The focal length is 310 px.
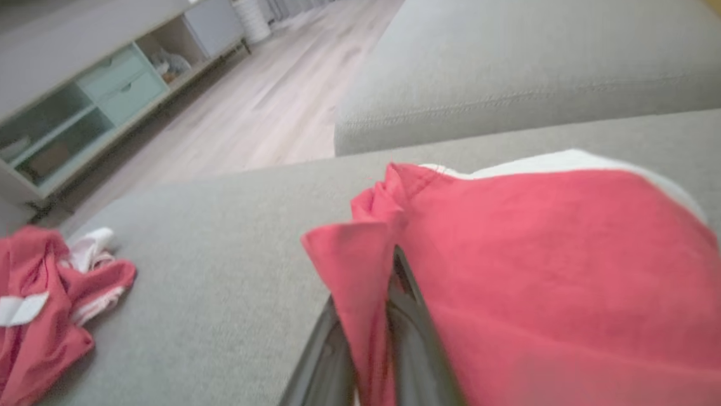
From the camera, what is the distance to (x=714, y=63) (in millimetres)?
319

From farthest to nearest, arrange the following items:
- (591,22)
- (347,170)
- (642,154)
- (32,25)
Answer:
(32,25)
(591,22)
(347,170)
(642,154)

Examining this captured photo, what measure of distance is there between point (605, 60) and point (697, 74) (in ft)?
0.30

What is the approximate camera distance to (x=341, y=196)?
29.0 centimetres

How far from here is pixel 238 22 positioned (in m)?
2.65

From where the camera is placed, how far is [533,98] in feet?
1.26

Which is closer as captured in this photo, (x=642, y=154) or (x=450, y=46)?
(x=642, y=154)

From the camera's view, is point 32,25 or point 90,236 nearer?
point 90,236

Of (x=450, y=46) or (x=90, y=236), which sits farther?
(x=450, y=46)

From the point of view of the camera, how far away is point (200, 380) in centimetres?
19.5

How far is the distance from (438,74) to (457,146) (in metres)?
0.21

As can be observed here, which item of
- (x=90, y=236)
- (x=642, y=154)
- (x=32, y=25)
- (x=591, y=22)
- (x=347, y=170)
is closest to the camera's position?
(x=642, y=154)

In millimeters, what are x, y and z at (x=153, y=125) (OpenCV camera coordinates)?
(-1451, -542, 2276)

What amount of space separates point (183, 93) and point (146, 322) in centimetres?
286.8

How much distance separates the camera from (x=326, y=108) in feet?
4.65

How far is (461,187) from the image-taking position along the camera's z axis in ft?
0.63

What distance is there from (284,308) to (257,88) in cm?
202.6

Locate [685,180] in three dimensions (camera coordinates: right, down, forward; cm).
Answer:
(20.7, -1.5, 18.6)

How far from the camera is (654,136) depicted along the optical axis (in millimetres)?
226

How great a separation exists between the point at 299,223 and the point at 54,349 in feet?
0.69

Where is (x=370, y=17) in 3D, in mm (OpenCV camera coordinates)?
(71, -1291, 2281)

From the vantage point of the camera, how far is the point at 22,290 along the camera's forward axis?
26.5 cm

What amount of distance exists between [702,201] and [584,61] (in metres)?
0.27
